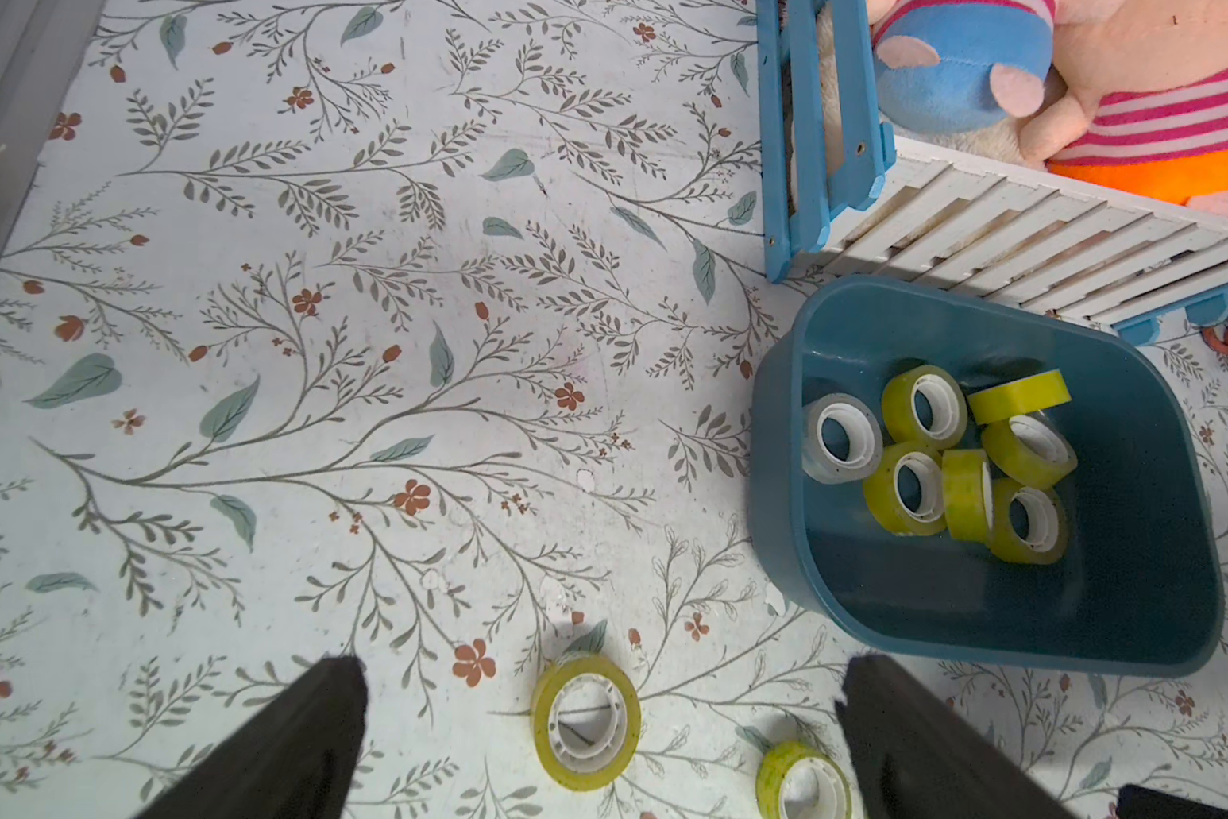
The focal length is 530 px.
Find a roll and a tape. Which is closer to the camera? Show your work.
Roll: pixel (838, 408), depth ~ 30.7 cm
Tape: pixel (584, 709), depth ~ 24.7 cm
Comparison: 24.7 < 30.7
Closer: tape
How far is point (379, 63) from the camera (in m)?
0.31
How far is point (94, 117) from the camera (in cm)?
26.5
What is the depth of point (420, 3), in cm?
32.2
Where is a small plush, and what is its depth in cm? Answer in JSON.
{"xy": [1156, 123], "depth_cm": 29.7}
